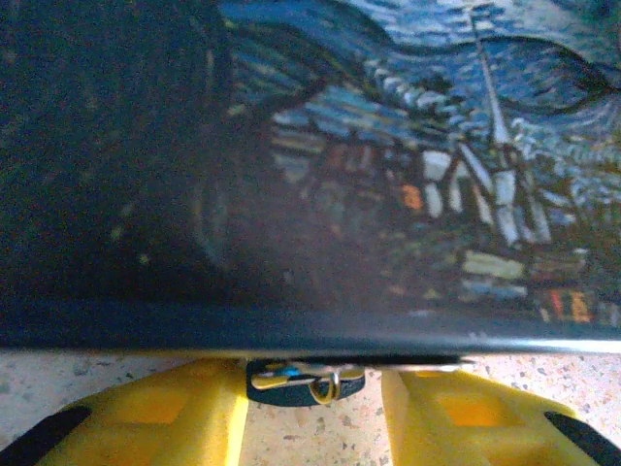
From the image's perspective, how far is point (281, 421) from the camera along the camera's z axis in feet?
0.32

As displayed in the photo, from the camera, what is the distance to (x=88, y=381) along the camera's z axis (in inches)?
3.48

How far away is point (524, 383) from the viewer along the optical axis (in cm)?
13.0

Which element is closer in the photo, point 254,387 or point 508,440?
point 508,440

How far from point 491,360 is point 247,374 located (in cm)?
8.8

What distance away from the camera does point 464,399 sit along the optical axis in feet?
0.23

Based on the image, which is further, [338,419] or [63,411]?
[338,419]

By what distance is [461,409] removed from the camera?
0.07 m

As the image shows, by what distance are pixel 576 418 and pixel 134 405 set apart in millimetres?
76

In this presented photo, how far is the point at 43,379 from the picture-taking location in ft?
0.28

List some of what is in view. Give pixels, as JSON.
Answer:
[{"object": "padlock", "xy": [306, 380]}]

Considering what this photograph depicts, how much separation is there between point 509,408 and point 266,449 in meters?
0.06

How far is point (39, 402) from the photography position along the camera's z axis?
0.08 metres

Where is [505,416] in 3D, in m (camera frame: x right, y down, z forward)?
(0.033, 0.032, 0.064)

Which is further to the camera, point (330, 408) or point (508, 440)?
point (330, 408)

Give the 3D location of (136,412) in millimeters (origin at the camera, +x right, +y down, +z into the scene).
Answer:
(-31, 32, 67)

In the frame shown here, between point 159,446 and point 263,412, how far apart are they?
0.147 ft

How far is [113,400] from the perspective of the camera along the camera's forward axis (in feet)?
0.22
